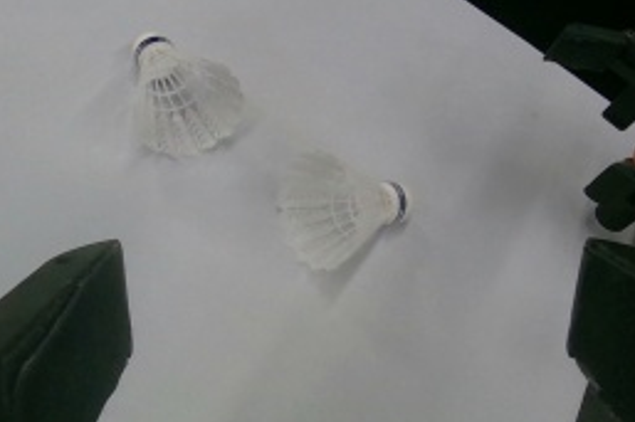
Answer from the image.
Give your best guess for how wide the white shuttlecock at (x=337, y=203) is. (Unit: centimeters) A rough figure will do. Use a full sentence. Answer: Width-wise, the white shuttlecock at (x=337, y=203) comes in at 6 centimeters.
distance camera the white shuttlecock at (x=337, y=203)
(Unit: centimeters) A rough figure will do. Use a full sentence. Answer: From where the picture was taken, the white shuttlecock at (x=337, y=203) is about 33 centimeters away.
